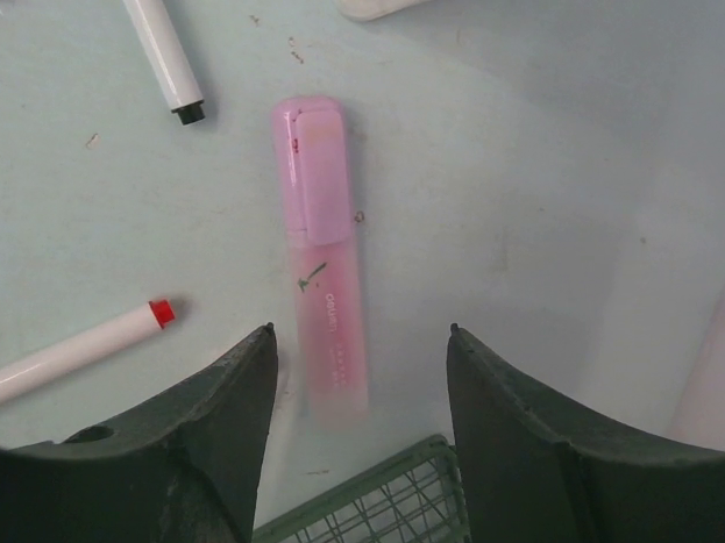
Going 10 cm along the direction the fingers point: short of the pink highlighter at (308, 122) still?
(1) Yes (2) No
(2)
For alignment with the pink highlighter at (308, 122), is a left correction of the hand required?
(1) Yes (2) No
(1)
